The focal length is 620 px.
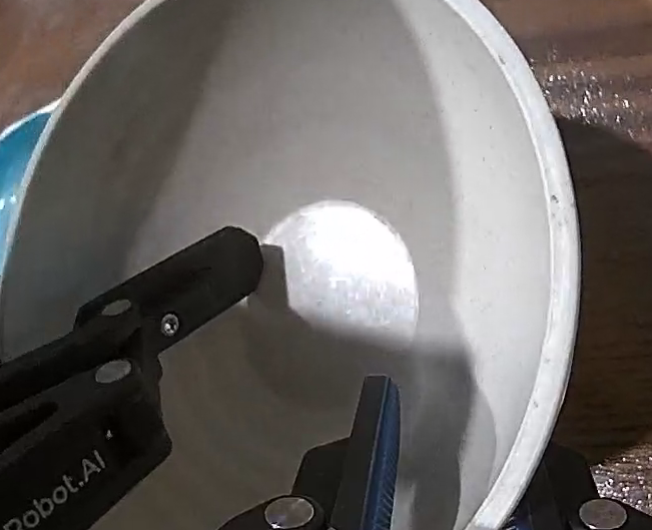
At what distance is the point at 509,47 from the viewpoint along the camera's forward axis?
0.290 feet

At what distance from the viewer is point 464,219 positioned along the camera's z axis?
0.13 metres

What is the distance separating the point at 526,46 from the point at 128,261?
129 mm

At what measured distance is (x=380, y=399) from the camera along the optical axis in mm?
111

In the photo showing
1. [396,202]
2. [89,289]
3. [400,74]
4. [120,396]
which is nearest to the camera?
[120,396]

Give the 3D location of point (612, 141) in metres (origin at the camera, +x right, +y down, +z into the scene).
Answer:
(0.072, -0.031, 0.142)

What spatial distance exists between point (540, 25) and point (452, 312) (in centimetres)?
9.0

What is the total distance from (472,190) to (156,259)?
0.317ft

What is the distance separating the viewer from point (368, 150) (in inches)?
5.72

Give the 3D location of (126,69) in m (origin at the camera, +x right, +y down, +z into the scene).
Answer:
(-0.053, -0.049, 0.148)

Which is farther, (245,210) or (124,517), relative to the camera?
(245,210)

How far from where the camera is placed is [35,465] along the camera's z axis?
0.294 ft

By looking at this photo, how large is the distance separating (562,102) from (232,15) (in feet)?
0.29

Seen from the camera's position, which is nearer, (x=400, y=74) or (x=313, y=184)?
(x=400, y=74)

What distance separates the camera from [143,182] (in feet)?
0.55

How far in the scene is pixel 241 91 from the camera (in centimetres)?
15.3

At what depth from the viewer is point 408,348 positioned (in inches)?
5.68

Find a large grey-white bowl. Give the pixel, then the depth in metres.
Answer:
[286,114], 0.153 metres
